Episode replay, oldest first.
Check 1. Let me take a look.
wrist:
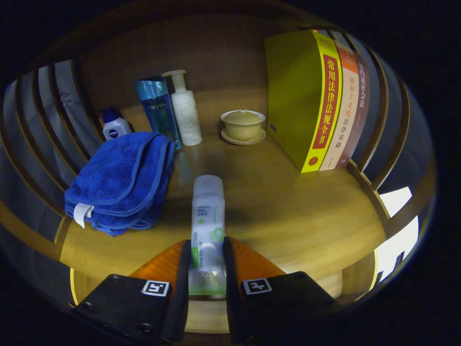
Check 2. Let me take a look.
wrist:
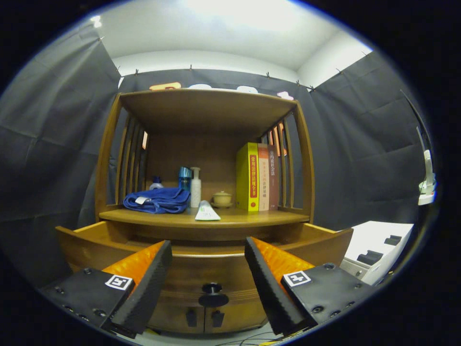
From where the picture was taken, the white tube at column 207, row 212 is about 38.1 cm away.
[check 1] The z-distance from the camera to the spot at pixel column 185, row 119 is 30.2 cm.
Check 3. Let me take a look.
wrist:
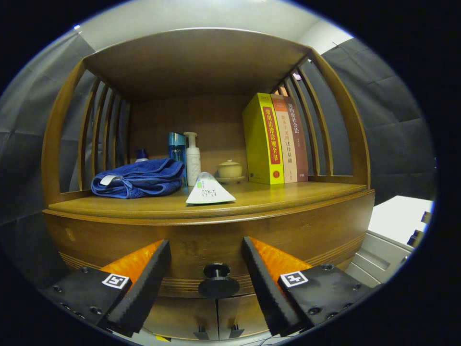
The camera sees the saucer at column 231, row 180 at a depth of 43.8 cm.
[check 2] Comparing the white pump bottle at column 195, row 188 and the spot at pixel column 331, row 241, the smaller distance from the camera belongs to the spot at pixel column 331, row 241.
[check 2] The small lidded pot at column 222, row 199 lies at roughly 59.5 cm from the camera.
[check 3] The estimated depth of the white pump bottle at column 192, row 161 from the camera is 44.9 cm.
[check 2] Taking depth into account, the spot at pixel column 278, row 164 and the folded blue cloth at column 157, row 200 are 44.4 cm apart.
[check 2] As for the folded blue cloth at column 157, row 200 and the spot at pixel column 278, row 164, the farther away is the spot at pixel column 278, row 164.
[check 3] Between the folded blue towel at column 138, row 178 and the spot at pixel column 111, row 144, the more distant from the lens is the spot at pixel column 111, row 144.
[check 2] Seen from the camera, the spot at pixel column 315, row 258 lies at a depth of 20.7 cm.
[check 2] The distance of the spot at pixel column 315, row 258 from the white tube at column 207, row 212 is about 28.1 cm.
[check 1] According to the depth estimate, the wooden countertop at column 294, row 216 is 22.6 cm from the camera.
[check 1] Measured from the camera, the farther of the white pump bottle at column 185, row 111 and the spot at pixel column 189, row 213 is the white pump bottle at column 185, row 111.
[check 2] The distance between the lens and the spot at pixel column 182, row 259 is 17.4 cm.
